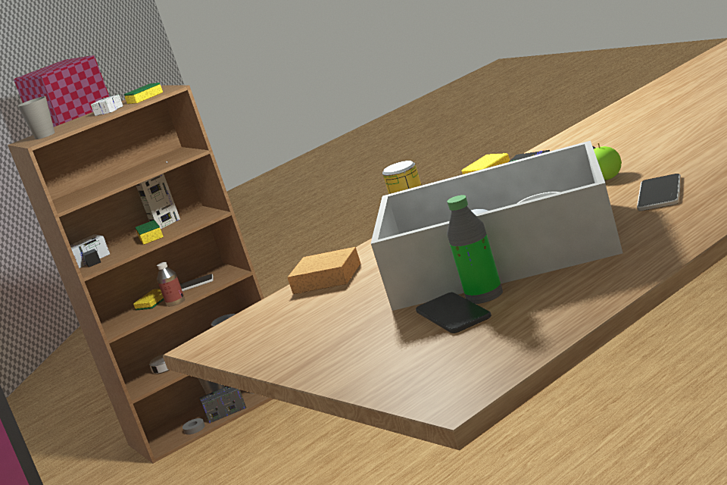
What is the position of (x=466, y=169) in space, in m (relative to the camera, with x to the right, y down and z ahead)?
(0.213, -0.150, 2.493)

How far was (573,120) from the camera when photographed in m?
6.312

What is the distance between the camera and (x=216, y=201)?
13.070 feet

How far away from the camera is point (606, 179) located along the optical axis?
89.16 inches

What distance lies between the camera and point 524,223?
1.905 meters

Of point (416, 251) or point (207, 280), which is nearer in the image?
point (416, 251)

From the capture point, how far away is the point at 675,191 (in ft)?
6.826

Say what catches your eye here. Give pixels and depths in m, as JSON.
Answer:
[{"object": "phone", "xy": [453, 312], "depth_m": 1.865}]

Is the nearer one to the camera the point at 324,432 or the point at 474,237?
the point at 474,237

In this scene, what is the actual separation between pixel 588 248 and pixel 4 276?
3644 millimetres

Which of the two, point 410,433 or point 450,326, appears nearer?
point 410,433

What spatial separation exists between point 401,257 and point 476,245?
0.140 metres

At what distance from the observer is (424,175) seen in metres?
6.170

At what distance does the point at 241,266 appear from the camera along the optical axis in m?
4.037

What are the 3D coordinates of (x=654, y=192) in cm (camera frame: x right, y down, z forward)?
(50.6, -8.6, 210.5)

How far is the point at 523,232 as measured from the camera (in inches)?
75.21

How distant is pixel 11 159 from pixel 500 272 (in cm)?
378.7

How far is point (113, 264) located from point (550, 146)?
1.649 metres
